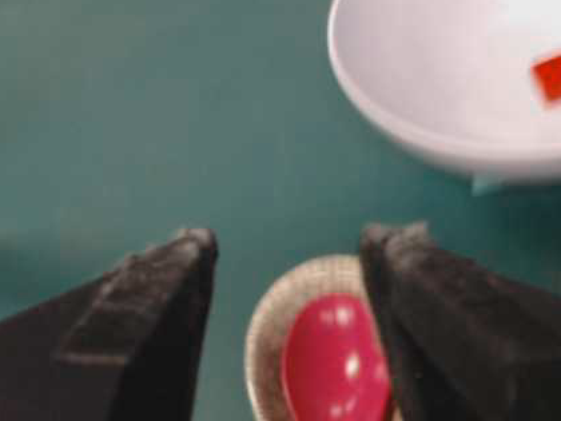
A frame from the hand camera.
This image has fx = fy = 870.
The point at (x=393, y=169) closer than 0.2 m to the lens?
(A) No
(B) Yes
A

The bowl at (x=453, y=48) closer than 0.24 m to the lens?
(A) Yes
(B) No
B

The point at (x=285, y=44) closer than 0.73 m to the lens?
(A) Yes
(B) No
A

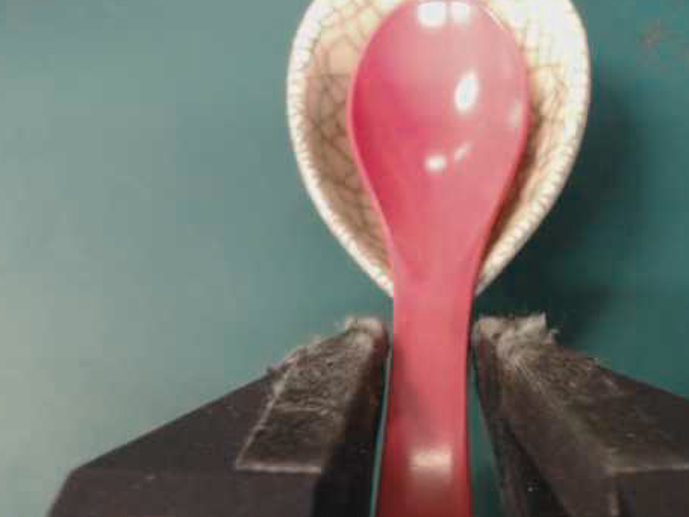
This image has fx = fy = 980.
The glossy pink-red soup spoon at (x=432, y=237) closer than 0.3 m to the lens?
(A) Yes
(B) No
A

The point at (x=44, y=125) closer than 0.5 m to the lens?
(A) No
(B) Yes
B

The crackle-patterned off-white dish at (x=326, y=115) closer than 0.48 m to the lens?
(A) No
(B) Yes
B

